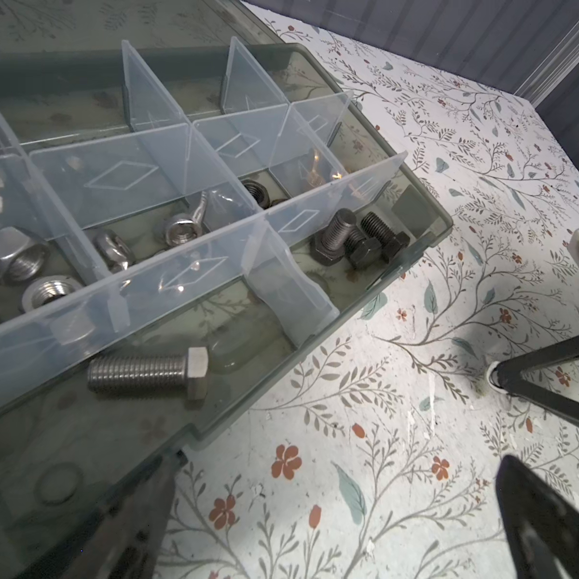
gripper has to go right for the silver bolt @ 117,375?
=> No.
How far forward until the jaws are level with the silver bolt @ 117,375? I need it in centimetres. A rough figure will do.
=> 5 cm.
